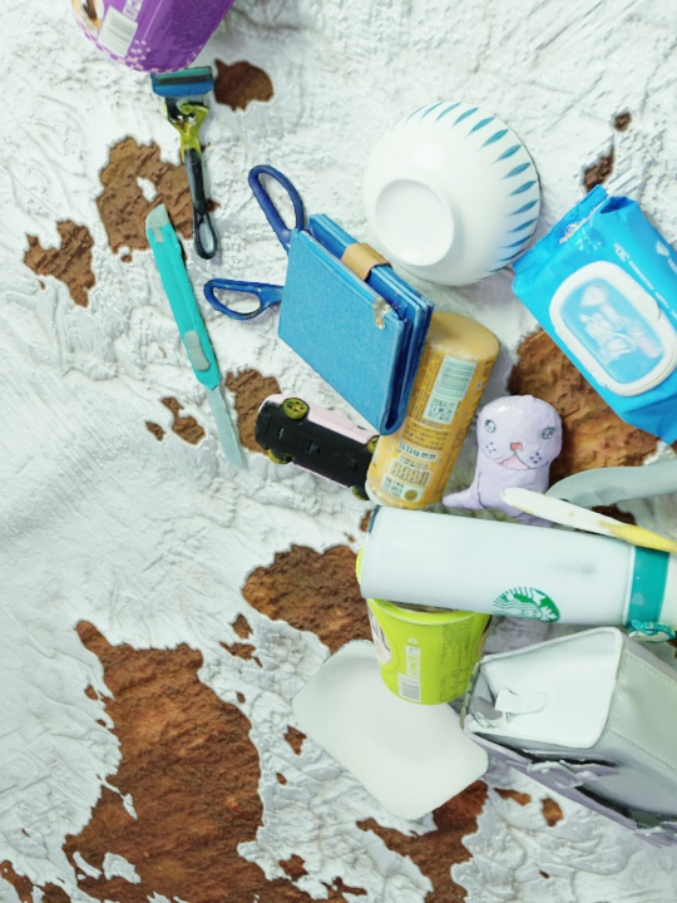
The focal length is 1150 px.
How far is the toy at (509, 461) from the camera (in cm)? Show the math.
Edges: (532, 395), (507, 515)
Real size parallel to the image plane: about 8.7 cm
Size in the image = sqrt((532 - 507)^2 + (515 - 395)^2) = 123 px
Distance = focal length * real size / size in the image = 1150 * 8.7 / 123 = 81.3 cm
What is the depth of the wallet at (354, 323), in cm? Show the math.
Edges: (312, 215), (391, 432)
Real size parallel to the image plane: about 15.8 cm
Size in the image = sqrt((391 - 312)^2 + (432 - 215)^2) = 231 px
Distance = focal length * real size / size in the image = 1150 * 15.8 / 231 = 78.7 cm
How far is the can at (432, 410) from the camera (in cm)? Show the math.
Edges: (470, 318), (395, 507)
Real size parallel to the image plane: about 14.4 cm
Size in the image = sqrt((470 - 395)^2 + (507 - 318)^2) = 203 px
Distance = focal length * real size / size in the image = 1150 * 14.4 / 203 = 81.6 cm
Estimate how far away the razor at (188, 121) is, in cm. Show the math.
Edges: (195, 67), (201, 258)
Real size parallel to the image plane: about 13.8 cm
Size in the image = sqrt((201 - 195)^2 + (258 - 67)^2) = 191 px
Distance = focal length * real size / size in the image = 1150 * 13.8 / 191 = 83.1 cm
